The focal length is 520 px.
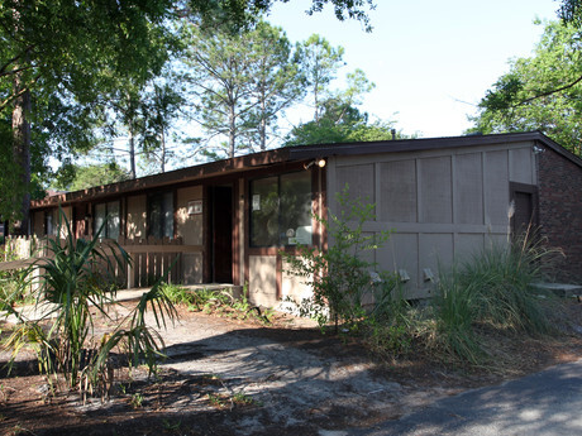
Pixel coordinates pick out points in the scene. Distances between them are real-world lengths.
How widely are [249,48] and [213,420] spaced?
29307 mm

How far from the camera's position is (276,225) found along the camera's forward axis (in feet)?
30.8

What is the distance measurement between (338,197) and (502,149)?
18.6ft

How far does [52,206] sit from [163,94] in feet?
17.0

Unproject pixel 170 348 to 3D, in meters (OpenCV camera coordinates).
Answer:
(-1.41, 1.52, 6.16)

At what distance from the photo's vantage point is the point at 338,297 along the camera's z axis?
665 cm

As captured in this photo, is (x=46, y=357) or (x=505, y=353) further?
(x=505, y=353)

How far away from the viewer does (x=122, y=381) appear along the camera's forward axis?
15.6 ft

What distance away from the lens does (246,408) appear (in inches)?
171

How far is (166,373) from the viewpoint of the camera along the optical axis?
5072mm

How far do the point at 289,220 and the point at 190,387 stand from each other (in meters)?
4.66

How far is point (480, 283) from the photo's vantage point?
7084 millimetres

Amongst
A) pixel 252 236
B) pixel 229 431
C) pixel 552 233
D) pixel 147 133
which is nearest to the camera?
pixel 229 431

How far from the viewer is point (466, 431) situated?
13.4 ft

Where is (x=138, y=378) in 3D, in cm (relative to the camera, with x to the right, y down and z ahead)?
(-140, 148, 487)

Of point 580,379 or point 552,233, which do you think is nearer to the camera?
point 580,379

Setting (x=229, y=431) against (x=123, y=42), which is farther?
(x=123, y=42)

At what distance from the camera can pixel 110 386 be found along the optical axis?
423 cm

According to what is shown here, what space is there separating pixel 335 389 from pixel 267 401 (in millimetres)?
797

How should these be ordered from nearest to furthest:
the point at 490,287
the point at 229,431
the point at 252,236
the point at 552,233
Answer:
1. the point at 229,431
2. the point at 490,287
3. the point at 252,236
4. the point at 552,233

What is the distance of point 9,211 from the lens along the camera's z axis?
36.0 feet

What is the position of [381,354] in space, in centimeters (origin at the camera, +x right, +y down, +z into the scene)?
(106, 160, 612)

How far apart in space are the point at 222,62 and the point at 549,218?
23.7 m
